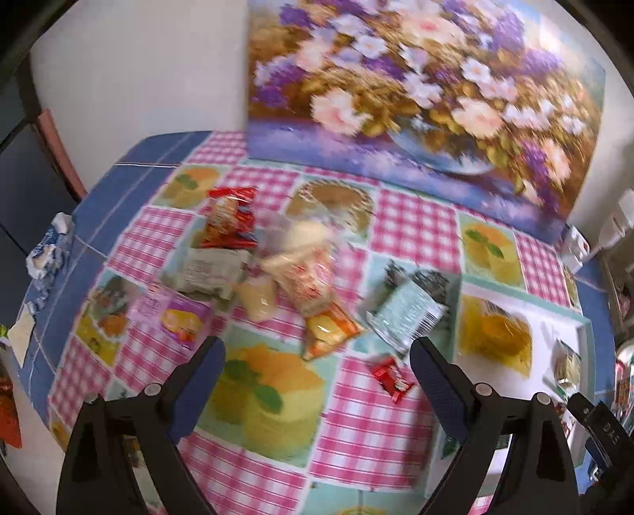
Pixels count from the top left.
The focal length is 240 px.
[INFO] the checked tablecloth near (412, 226) depth (from camera): 31 cm
[INFO] depth of the spot at (256, 305): 22 cm
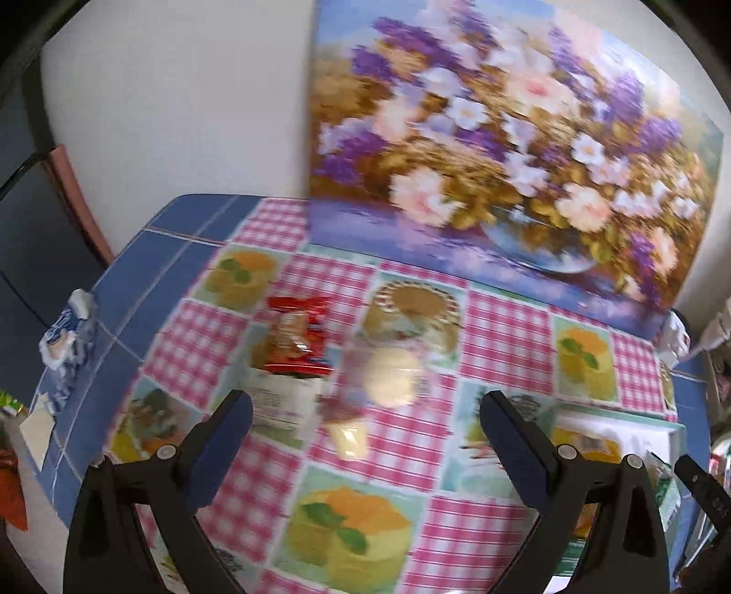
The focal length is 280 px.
[INFO] the checked worktop near (502, 329) depth (from camera): 31 cm
[INFO] depth of the spot at (221, 207): 49 cm
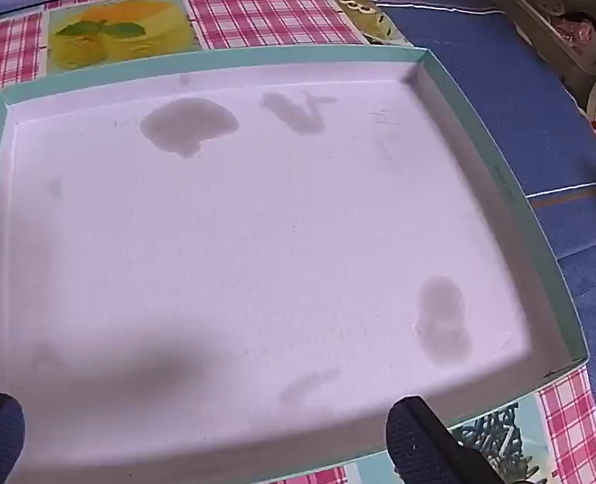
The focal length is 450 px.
[INFO] the spot at (301, 267) depth (from camera): 22 cm
[INFO] depth of the tray near (549, 264): 23 cm
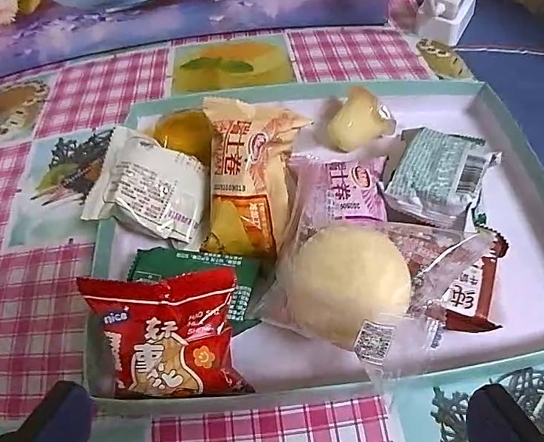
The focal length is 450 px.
[INFO] the spot at (466, 138) depth (from camera): 32 cm
[INFO] depth of the spot at (358, 20): 46 cm
